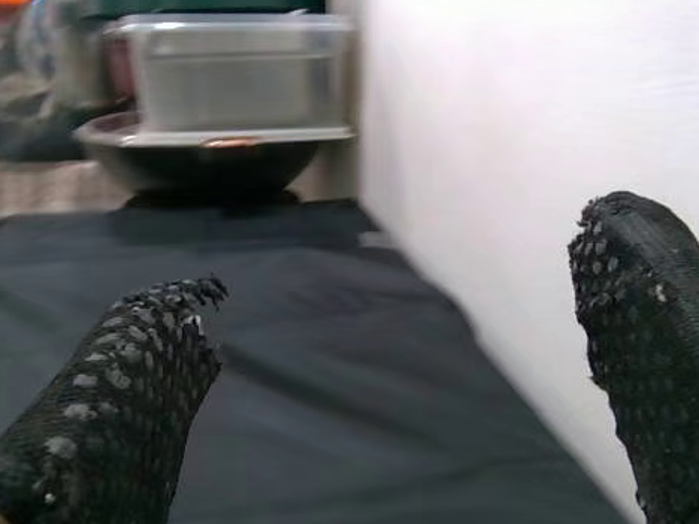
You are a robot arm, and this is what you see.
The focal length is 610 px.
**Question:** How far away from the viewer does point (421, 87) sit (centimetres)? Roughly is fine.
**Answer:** 55 centimetres

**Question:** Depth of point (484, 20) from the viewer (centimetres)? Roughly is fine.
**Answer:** 44 centimetres

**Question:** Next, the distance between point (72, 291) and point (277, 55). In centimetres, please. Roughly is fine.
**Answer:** 38 centimetres

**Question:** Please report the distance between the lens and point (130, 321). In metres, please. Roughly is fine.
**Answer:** 0.08 metres

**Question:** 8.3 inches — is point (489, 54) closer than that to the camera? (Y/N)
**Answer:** N

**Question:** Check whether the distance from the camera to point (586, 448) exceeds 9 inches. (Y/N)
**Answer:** Y

